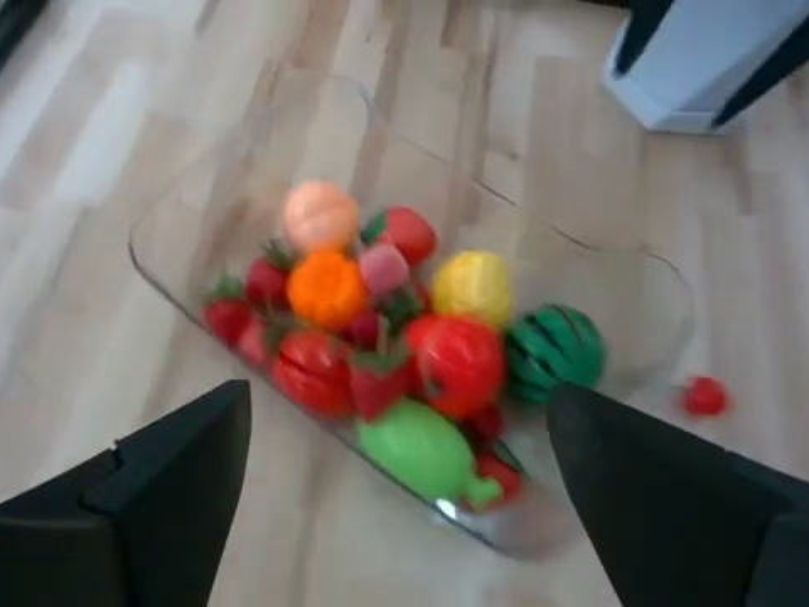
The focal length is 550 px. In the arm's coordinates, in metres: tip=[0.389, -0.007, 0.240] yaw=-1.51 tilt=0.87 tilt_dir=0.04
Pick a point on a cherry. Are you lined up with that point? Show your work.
Cherry: at (705, 402)
Going straight down, the gripper lands at: (359, 544)
Error right in the picture ~ 0.213 m
Error up in the picture ~ 0.078 m
Picture right, in the arm's axes = (cos(yaw), sin(yaw)) = (cos(-1.51), sin(-1.51)) = (0.061, -0.998)
Picture up, in the arm's axes = (-sin(yaw), cos(yaw)) = (0.998, 0.061)
Move = error right * picture right + error up * picture up = 0.213 * (0.061, -0.998) + 0.078 * (0.998, 0.061) = (0.091, -0.208) m
New position = tip + move = (0.389, -0.007) + (0.091, -0.208) = (0.480, -0.215) m
Length of the move = sqrt(0.091**2 + (-0.208)**2) = 0.227 m
Lined up (within 0.02 m)? 0.227 >= 0.02, so no
